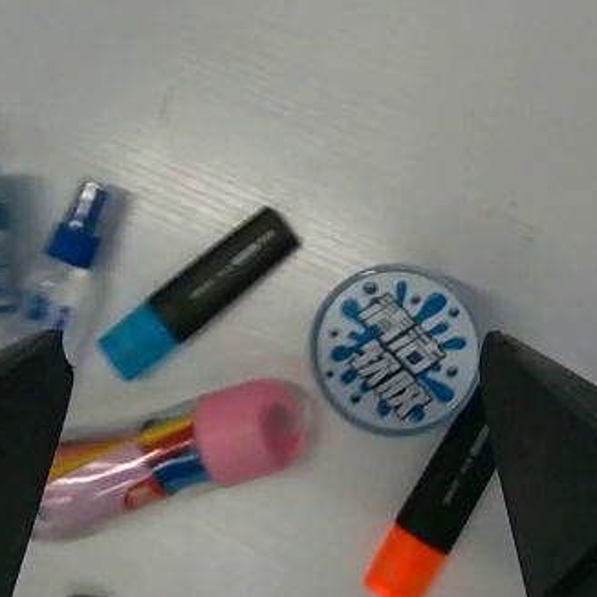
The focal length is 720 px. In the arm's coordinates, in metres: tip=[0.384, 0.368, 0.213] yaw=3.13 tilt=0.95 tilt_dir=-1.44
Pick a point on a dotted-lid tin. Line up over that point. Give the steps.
Dotted-lid tin: at (396, 341)
Spot straight below the gripper: (345, 330)
Error right in the picture ≈ 0.019 m
Error up in the picture ≈ -0.004 m
Picture right, in the arm's axes = (cos(yaw), sin(yaw)) = (cos(3.13), sin(3.13)) = (-1.000, 0.012)
Picture up, in the arm's axes = (-sin(yaw), cos(yaw)) = (-0.012, -1.000)
Move = error right × picture right + error up × picture up = 0.019 × (-1.000, 0.012) + (-0.004) × (-0.012, -1.000) = (-0.019, 0.004) m
New position = tip + move = (0.384, 0.368) + (-0.019, 0.004) = (0.365, 0.372) m
Distance to move = √((-0.019)² + 0.004²) = 0.019 m
Already lined up (within 0.02 m)? 0.019 < 0.02, so yes
